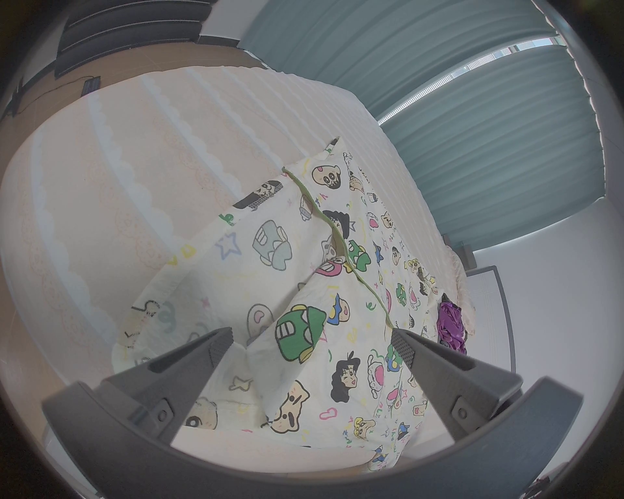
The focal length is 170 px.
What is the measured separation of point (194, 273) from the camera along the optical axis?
10.4 cm

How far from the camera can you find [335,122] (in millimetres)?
408

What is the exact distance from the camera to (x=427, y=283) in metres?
0.419

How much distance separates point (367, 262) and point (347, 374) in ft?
0.505

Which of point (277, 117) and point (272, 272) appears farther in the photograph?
point (277, 117)

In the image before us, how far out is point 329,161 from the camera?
0.245 m

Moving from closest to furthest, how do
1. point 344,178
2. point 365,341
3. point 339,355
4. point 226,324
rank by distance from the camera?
1. point 226,324
2. point 339,355
3. point 365,341
4. point 344,178

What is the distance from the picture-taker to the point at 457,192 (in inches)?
49.26

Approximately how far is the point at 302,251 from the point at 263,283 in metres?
0.055

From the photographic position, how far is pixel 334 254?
0.204 metres

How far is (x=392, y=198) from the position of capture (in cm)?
48.8

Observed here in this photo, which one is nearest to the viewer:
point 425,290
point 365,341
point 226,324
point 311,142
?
point 226,324

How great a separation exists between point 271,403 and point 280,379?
23 mm

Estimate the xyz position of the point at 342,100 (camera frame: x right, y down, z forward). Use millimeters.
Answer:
(141, -669, 593)

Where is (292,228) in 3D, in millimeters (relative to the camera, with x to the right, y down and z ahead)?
(-21, -23, 181)

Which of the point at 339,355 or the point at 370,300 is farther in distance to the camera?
the point at 370,300

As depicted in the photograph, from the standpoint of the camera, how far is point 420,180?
4.430ft

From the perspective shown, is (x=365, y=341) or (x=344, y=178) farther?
(x=344, y=178)

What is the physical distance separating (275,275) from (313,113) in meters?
0.396

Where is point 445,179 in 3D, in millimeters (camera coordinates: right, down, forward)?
(1238, -650, 1227)

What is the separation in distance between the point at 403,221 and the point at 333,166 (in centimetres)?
36.4

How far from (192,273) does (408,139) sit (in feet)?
5.514

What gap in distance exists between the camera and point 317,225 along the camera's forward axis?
0.201 metres
